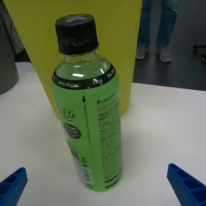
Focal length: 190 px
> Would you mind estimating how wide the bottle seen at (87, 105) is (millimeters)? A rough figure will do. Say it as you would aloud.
fifty-five millimetres
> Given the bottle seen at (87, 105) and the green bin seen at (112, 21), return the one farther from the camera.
the green bin
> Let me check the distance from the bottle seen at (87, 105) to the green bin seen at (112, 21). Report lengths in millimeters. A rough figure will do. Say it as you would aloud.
one hundred twenty-six millimetres
